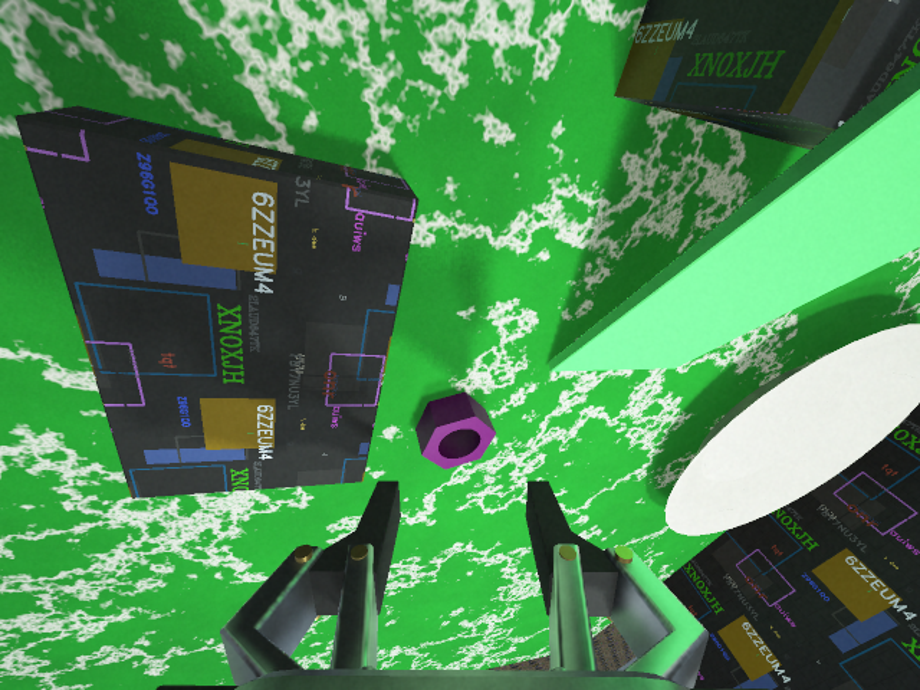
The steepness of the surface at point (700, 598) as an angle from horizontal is 90°.
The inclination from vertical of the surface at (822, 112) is 90°.
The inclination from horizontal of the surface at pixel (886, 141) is 29°.
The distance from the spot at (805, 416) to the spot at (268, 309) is 38 cm.
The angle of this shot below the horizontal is 51°.
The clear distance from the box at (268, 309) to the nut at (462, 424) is 3 cm.
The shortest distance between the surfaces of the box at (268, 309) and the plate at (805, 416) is 21 cm.
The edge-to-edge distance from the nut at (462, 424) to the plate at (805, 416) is 15 cm.
